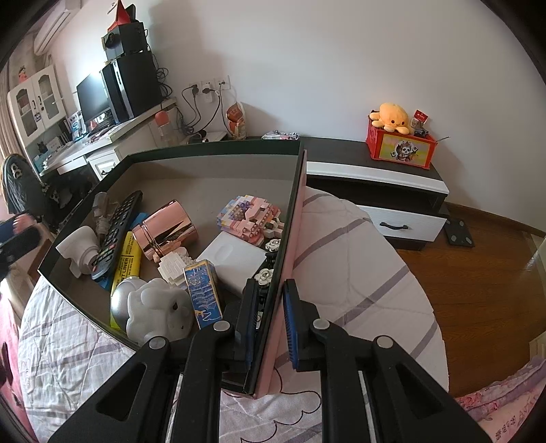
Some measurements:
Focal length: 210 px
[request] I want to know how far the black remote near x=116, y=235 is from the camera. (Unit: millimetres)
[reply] Approximately 183mm
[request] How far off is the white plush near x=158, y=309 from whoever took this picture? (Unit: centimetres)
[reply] Approximately 10.7cm
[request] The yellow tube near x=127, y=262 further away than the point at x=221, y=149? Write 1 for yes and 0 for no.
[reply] 0
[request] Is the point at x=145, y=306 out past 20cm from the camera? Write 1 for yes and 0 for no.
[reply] 0
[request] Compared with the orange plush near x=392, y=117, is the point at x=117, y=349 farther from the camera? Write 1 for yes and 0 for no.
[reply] 0
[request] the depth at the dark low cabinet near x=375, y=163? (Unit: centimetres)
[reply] Approximately 83.3cm
